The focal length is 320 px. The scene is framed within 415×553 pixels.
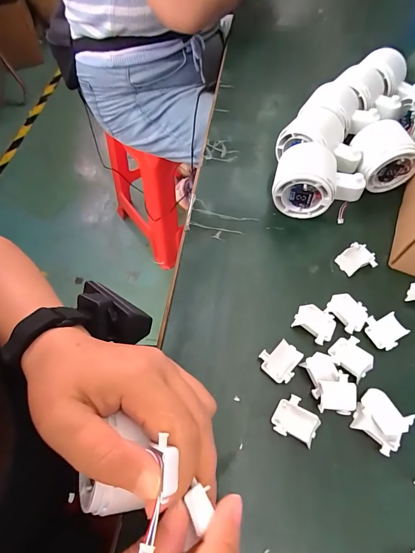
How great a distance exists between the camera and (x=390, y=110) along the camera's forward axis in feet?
1.219

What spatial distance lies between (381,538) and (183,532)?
14.4 centimetres

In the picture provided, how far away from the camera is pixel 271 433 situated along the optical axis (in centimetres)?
24.4

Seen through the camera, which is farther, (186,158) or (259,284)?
(186,158)

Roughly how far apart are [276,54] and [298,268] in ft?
2.138

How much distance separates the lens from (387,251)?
32.4 centimetres

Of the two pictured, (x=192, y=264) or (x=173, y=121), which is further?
(x=173, y=121)

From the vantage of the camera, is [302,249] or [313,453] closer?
[313,453]

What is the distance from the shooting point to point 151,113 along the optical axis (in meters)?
0.665

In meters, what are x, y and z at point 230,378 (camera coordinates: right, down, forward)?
(0.019, 0.083, 0.262)

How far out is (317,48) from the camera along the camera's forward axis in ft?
2.251

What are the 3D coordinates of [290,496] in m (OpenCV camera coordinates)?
(0.058, 0.155, 0.227)

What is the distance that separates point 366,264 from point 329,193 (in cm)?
7.8

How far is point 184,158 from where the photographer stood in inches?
28.48

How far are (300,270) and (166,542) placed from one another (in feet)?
0.760

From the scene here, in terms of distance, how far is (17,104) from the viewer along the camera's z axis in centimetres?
148.0

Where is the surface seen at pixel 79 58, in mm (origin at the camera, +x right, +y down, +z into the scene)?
(-252, -428, 634)

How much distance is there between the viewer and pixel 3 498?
0.941 ft

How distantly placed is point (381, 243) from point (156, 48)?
54.7 cm

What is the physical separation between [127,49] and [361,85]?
442mm

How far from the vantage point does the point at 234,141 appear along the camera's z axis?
0.401 m

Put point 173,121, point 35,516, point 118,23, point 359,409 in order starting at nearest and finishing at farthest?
point 359,409 → point 35,516 → point 118,23 → point 173,121

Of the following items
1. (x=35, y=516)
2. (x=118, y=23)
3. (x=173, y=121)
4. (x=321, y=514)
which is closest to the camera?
(x=321, y=514)
